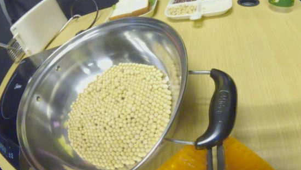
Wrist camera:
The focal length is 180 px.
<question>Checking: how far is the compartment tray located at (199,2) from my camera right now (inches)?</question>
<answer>14.4in</answer>
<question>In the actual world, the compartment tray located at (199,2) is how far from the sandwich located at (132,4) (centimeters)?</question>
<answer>19.0cm</answer>
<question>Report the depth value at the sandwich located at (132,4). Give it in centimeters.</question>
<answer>44.5cm</answer>
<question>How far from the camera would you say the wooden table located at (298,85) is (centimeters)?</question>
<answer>16.5cm</answer>
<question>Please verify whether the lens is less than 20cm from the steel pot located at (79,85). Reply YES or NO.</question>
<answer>NO</answer>
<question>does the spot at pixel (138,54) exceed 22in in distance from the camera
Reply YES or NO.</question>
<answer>NO</answer>
